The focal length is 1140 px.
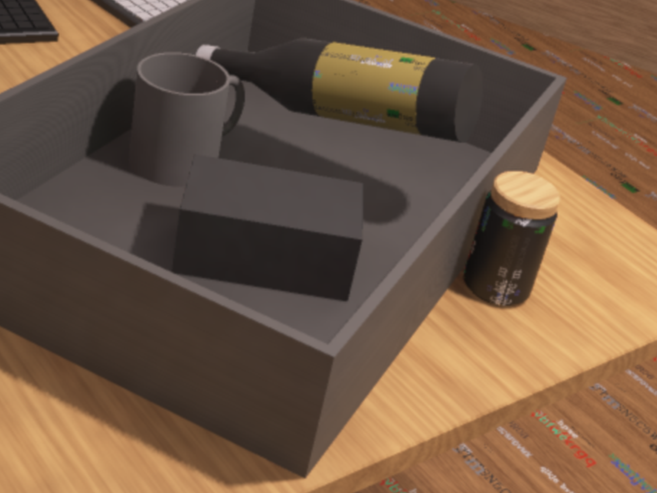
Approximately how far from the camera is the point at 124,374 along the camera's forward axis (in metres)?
0.90

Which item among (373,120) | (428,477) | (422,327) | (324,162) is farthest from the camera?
(428,477)

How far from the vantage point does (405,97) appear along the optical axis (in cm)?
107.5

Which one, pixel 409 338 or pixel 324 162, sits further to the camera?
pixel 324 162

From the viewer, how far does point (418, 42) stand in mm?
1313

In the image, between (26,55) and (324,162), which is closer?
(324,162)

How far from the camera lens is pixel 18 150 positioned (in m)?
1.05

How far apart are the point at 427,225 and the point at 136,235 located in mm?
302

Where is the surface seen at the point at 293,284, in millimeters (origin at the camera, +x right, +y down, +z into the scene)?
(-32, 35, 1035)

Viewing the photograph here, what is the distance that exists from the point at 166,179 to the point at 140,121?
2.50 inches

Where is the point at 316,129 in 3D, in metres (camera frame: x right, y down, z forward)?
(-0.014, -0.135, 1.306)

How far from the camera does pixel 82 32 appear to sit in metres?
1.41

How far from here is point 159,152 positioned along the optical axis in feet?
3.71

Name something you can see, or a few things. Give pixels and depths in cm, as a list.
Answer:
- box (270, 228): 100.2 cm
- bottle (363, 85): 109.2 cm
- mug (179, 116): 110.6 cm

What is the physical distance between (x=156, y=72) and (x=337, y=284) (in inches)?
12.21

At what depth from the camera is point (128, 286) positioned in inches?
33.47

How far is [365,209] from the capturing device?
118.1 cm

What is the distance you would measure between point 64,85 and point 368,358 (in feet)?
1.35
